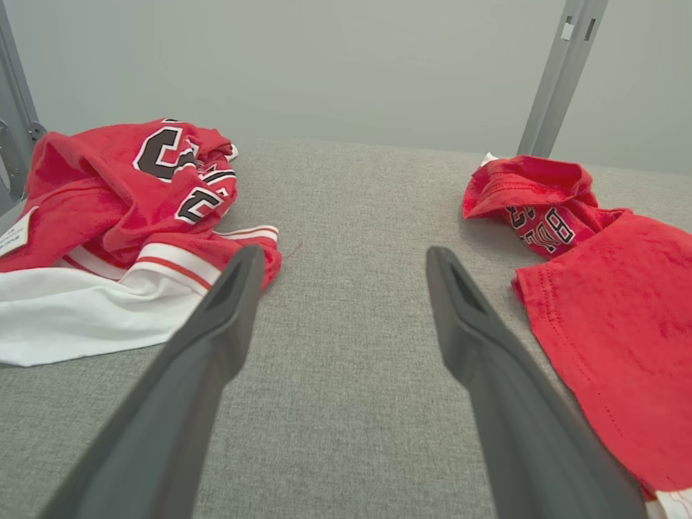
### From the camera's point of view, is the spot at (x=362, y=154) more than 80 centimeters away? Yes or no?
no

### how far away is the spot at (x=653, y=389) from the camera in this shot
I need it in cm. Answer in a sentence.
In this image, the depth of the spot at (x=653, y=389) is roughly 21.7 centimeters.

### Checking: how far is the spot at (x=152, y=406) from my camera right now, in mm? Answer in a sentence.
The spot at (x=152, y=406) has a depth from the camera of 64 millimeters.

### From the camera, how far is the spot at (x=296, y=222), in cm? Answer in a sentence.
The depth of the spot at (x=296, y=222) is 31.2 centimeters.

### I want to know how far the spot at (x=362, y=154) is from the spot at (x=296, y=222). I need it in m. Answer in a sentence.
The spot at (x=362, y=154) and the spot at (x=296, y=222) sit about 0.165 meters from each other.

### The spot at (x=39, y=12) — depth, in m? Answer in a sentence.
The spot at (x=39, y=12) appears at a camera distance of 0.646 meters.

